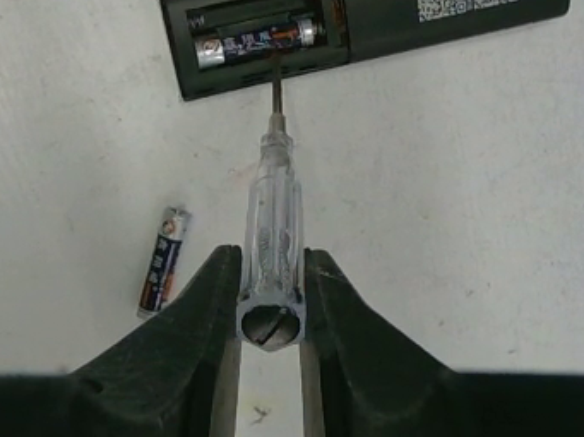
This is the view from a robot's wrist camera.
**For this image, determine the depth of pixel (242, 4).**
22.2 cm.

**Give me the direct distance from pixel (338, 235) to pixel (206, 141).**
6.5 cm.

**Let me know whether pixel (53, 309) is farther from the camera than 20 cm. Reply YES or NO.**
YES.

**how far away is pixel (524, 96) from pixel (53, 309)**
20.2 cm.

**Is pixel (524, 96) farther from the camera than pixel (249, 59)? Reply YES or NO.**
YES.

